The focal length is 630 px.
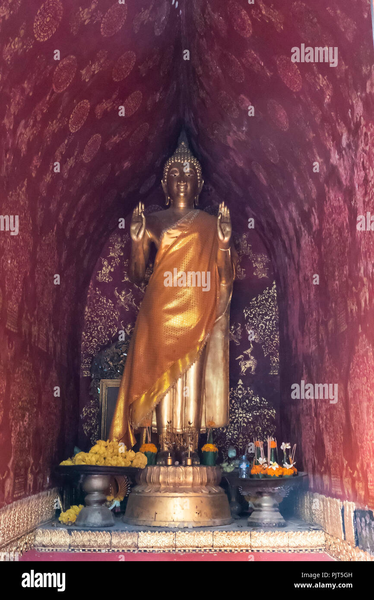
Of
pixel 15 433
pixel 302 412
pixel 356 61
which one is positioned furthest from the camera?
pixel 302 412

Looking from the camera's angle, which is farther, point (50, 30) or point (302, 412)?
point (302, 412)

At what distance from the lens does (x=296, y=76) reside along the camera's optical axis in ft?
16.7

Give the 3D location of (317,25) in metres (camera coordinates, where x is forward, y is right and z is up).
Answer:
(4.47, 0.92, 1.95)

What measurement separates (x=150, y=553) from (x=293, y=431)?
7.66ft

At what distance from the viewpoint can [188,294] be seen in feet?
21.9

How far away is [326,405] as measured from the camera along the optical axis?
5672 mm

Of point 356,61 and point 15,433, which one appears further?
point 15,433

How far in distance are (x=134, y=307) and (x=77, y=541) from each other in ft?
10.4

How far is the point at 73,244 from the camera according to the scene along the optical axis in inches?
273

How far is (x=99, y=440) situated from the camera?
6934mm

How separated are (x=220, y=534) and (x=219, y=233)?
3033 millimetres

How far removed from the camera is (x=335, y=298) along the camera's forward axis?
5.33m

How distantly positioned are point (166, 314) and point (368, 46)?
343 centimetres

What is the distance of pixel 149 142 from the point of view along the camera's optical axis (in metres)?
7.24

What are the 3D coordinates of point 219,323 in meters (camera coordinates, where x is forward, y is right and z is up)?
(6.96, 0.35, -0.26)

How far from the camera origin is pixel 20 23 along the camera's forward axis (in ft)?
13.6

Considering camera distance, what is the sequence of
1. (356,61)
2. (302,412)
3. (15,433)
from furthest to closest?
(302,412) > (15,433) > (356,61)

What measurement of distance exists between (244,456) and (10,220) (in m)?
3.52

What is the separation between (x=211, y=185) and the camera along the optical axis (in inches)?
318

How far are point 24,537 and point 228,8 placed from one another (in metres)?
4.72

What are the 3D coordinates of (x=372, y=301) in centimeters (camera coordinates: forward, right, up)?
(433, 127, -1)
